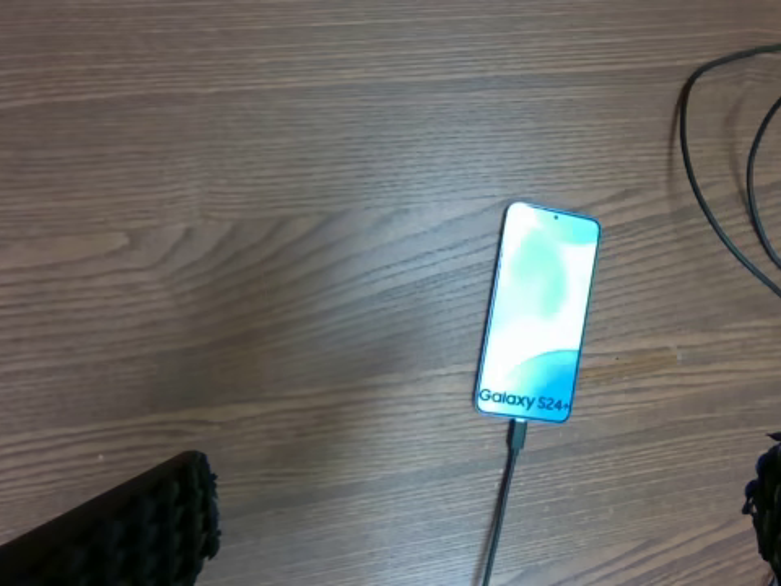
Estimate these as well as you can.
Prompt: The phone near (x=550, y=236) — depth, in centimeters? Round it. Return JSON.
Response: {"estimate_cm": 40}

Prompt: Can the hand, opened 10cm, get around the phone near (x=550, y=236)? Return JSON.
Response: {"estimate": true}

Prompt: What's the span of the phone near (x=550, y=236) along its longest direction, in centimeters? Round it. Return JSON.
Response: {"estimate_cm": 16}

